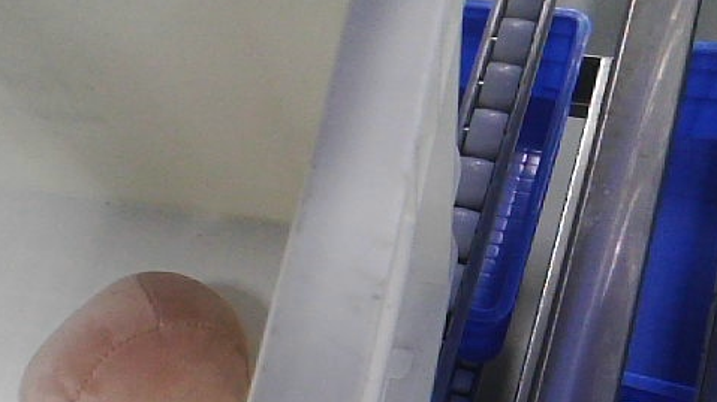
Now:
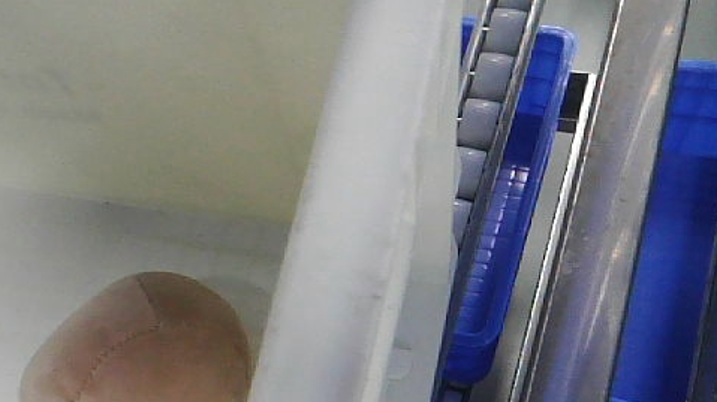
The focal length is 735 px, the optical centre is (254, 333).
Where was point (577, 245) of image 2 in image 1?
[597, 200]
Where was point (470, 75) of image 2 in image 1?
[487, 50]
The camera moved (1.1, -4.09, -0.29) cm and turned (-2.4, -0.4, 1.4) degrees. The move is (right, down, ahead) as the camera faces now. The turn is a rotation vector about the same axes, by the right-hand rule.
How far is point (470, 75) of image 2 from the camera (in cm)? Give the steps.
Same point in image 1: (487, 50)
Lens distortion: small
With the camera's turn undone = (487, 50) rotated by (2.4, 0.4, -1.4) degrees = (489, 8)
Parallax in y = 8 - 75 = -67 px
Pixels from centre = 8 - 333 = -325 px
Depth = (focal length * move down - pixels from centre * move ahead) / parallax = (735 * (-4.09) - (-325) * (-0.29)) / (-67) = (-3006.15 - 94.25) / (-67) = -3100.4 / (-67) = 46.3 cm
